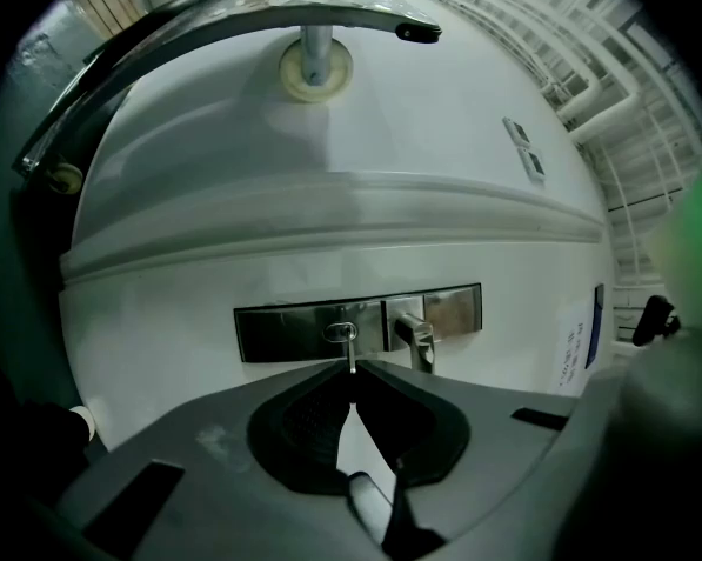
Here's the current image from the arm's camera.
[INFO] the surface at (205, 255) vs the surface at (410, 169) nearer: The surface at (205, 255).
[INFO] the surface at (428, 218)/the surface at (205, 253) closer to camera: The surface at (205, 253).
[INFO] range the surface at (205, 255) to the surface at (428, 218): 0.300 m.
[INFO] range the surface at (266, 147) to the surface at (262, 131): 0.045 m.
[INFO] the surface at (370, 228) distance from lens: 0.217 m.
